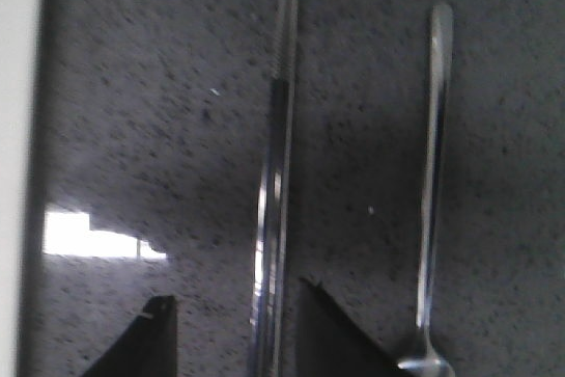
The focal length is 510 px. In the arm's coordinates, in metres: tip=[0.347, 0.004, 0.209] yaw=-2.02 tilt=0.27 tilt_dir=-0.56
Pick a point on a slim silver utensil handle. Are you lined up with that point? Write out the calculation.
Slim silver utensil handle: at (442, 15)
Where the gripper would land: (233, 252)
Offset right in the picture ≈ 0.084 m
Offset up in the picture ≈ 0.093 m
Picture right, in the arm's axes = (cos(yaw), sin(yaw)) = (cos(-2.02), sin(-2.02)) = (-0.434, -0.901)
Picture up, in the arm's axes = (-sin(yaw), cos(yaw)) = (0.901, -0.434)
Move = offset right * picture right + offset up * picture up = 0.084 * (-0.434, -0.901) + 0.093 * (0.901, -0.434) = (0.047, -0.116) m
New position = tip + move = (0.347, 0.004) + (0.047, -0.116) = (0.394, -0.112) m
Length of the move = sqrt(0.047^2 + (-0.116)^2) = 0.125 m
Lined up (within 0.02 m)? 0.125 >= 0.02, so no
